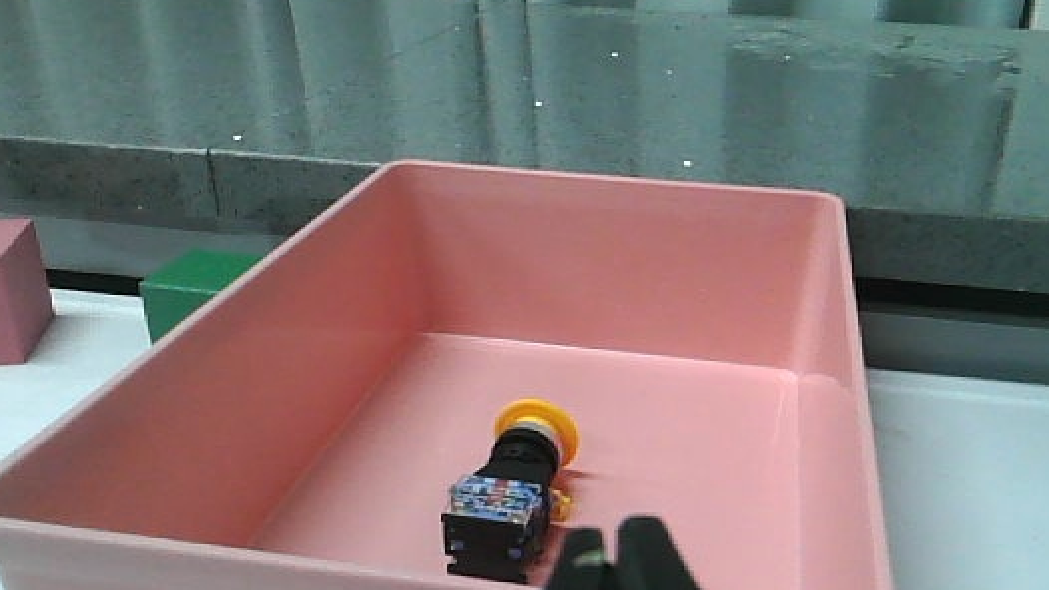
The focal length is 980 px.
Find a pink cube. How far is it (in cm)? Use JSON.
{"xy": [12, 301], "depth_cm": 51.4}
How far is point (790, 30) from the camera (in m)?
0.99
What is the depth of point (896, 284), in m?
0.54
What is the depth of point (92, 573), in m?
0.25
